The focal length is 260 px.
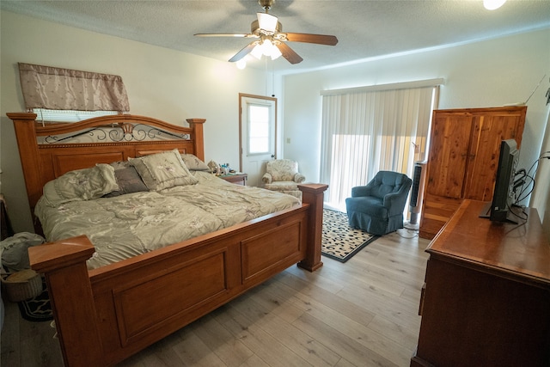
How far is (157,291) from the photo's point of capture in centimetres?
162

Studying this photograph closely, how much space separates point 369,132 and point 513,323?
3560mm

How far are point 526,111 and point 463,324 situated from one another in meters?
2.70

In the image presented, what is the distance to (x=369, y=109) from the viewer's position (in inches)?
168

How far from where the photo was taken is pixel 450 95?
3.51 metres

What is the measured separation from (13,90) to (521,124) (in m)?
5.24

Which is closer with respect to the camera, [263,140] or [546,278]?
[546,278]

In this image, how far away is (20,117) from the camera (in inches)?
96.8

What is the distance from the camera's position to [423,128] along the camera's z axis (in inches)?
148

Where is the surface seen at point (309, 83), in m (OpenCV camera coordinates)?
(0.68, -1.94, 5.01)

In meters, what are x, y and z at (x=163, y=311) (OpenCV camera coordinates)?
(-0.72, 0.83, 1.67)

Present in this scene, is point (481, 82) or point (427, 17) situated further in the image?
point (481, 82)

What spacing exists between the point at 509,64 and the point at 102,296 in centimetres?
454

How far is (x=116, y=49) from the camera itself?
317cm

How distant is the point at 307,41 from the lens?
2205 mm

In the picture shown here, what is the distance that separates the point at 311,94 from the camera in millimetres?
5023

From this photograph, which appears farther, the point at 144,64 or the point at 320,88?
the point at 320,88

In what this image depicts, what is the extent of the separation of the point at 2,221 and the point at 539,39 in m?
5.92

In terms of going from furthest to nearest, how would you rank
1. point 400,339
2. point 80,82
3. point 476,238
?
point 80,82
point 400,339
point 476,238

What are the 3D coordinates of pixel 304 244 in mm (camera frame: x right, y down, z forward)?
(306, 631, 2660)

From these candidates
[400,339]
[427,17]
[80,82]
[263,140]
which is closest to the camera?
[400,339]

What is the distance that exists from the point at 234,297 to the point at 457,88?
3786 mm

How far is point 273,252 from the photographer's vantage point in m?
2.33
